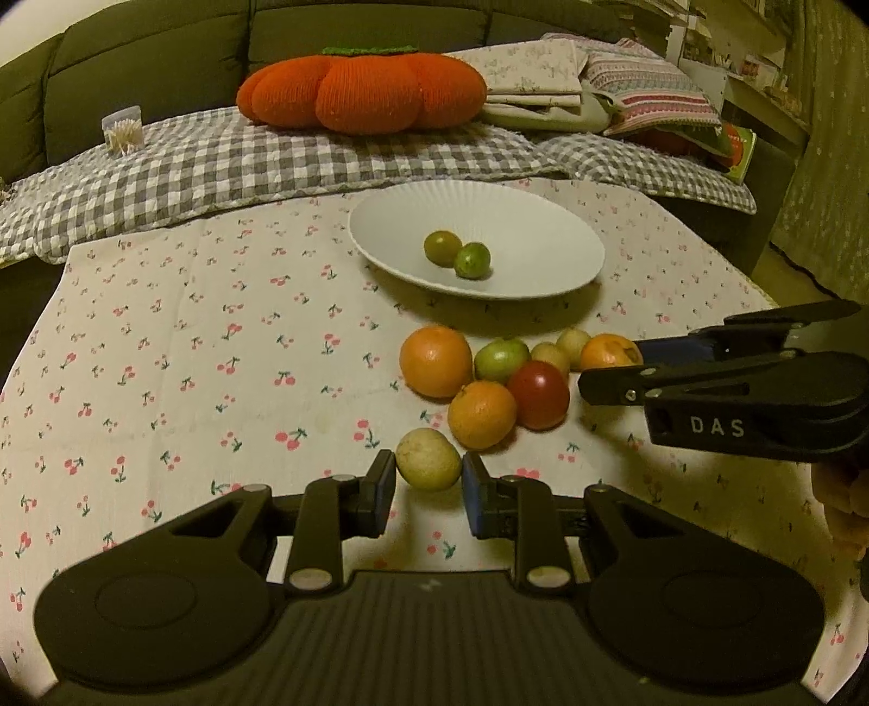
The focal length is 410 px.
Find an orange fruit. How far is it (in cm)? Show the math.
Position in the image: (435, 359)
Edges: (399, 361), (472, 361)
Size in pixels = 472 − 399 = 73 px
Real size ≈ 4.0 cm
Distance = focal length × real size ÷ size in pixels = 410 × 4.0 ÷ 73 = 22.5 cm
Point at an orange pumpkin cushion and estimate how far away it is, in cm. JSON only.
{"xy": [372, 94], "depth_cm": 39.0}
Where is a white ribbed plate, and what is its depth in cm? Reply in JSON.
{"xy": [544, 251], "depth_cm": 34.0}
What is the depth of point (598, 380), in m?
0.180
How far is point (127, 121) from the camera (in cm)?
41.5
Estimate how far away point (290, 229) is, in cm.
36.7
